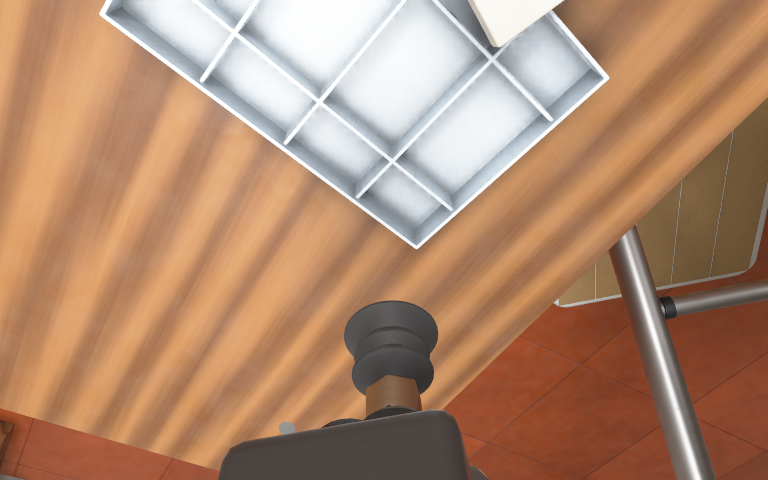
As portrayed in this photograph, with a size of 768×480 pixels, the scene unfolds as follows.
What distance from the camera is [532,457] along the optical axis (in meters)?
1.978

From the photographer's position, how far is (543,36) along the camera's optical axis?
0.331 metres

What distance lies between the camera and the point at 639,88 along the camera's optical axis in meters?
0.357

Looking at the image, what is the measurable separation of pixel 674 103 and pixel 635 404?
1.741 metres

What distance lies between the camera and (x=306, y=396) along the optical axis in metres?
0.539

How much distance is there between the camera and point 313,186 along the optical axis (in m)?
0.396

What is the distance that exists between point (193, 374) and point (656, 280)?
1.187 meters

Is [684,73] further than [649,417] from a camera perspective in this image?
No

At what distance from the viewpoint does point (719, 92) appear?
0.360 m

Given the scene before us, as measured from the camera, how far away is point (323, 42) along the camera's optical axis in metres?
0.330

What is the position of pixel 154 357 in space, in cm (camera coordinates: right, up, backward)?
(-22.9, -11.7, -50.0)

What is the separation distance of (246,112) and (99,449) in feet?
6.629

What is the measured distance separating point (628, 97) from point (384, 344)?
0.323 m

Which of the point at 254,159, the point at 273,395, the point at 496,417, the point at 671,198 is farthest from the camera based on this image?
the point at 496,417

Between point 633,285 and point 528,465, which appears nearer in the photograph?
point 633,285

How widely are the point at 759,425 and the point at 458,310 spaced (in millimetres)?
2056

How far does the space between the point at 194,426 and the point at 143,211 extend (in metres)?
0.282

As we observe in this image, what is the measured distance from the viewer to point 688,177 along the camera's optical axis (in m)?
1.124

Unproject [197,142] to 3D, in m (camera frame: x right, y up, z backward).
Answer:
(-0.138, 0.072, -0.372)

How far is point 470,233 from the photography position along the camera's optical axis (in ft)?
1.393

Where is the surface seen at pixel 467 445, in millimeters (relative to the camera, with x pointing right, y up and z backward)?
(320, -787, -1922)

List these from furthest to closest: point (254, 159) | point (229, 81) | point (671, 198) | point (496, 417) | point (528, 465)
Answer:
point (528, 465)
point (496, 417)
point (671, 198)
point (254, 159)
point (229, 81)

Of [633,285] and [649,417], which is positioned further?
[649,417]
